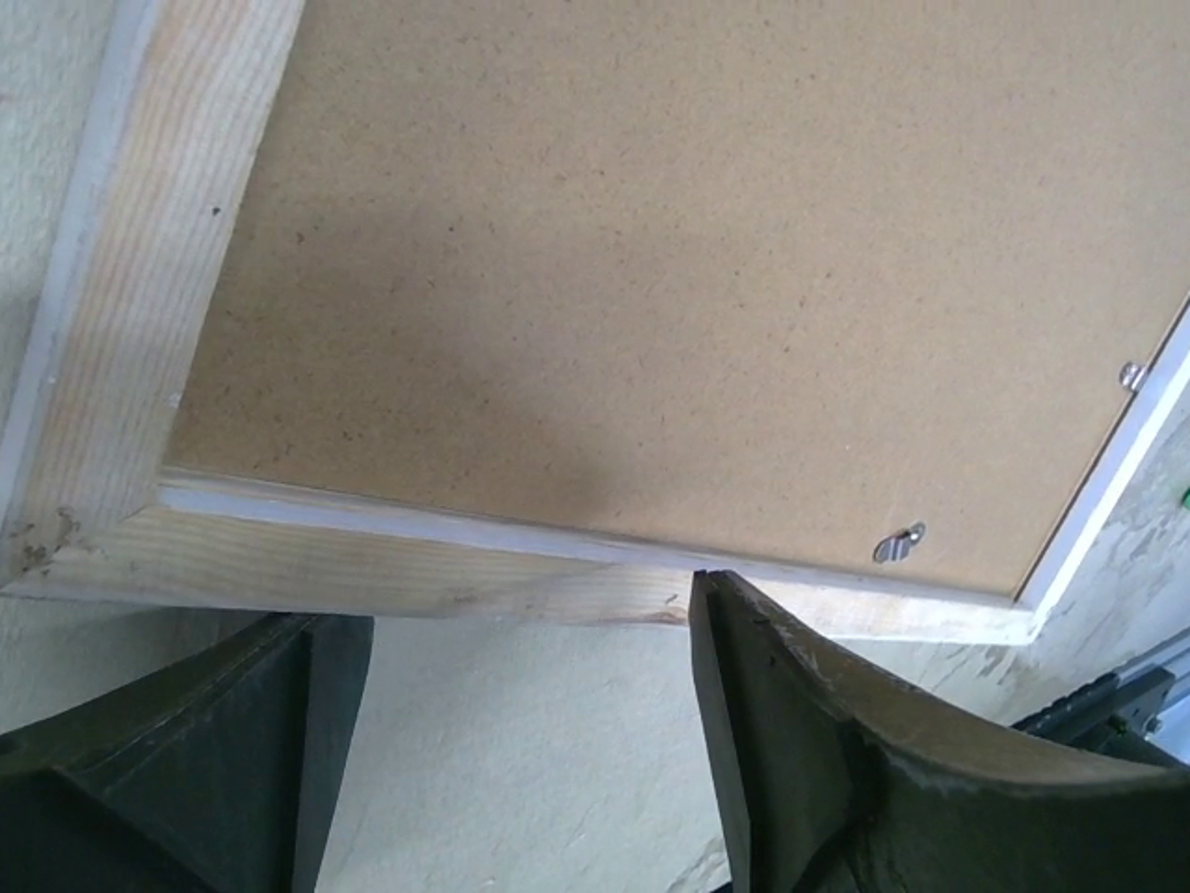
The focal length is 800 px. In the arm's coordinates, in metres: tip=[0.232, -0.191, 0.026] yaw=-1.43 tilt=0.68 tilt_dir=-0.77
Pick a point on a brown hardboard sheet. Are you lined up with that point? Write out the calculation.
Brown hardboard sheet: at (705, 274)
Spot straight below the gripper: (500, 560)
Offset right in the picture ≈ 0.051 m
Offset up in the picture ≈ 0.050 m
Picture right, in the arm's axes = (cos(yaw), sin(yaw)) = (cos(-1.43), sin(-1.43)) = (0.140, -0.990)
Picture up, in the arm's axes = (-sin(yaw), cos(yaw)) = (0.990, 0.140)
Move = offset right × picture right + offset up × picture up = 0.051 × (0.140, -0.990) + 0.050 × (0.990, 0.140) = (0.057, -0.043) m
Target = tip + move = (0.232, -0.191) + (0.057, -0.043) = (0.289, -0.234) m
Length of the move = √(0.057² + (-0.043)²) = 0.071 m
Lined up (within 0.02 m)? 0.071 ≥ 0.02, so no
